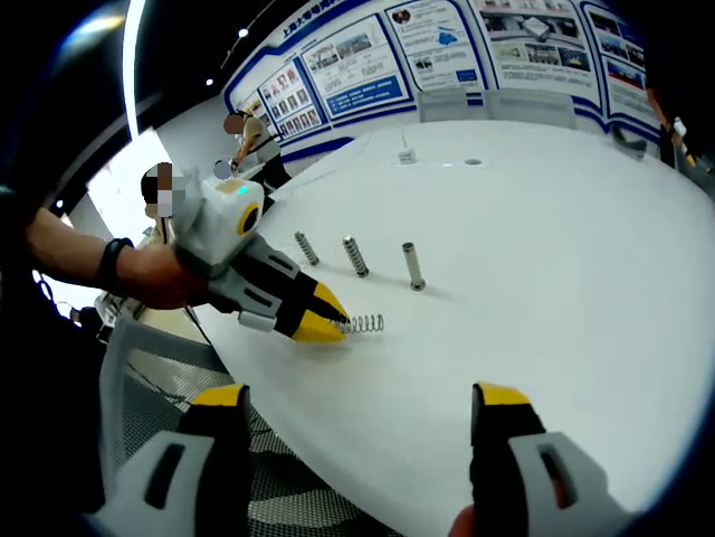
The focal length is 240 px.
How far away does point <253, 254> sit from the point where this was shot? 21 centimeters.
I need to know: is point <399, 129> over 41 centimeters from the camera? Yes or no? Yes.
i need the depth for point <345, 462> 15 centimeters.
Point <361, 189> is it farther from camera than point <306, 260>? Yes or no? Yes.
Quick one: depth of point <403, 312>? 24 centimeters.
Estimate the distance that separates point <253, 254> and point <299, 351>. 12 centimeters.
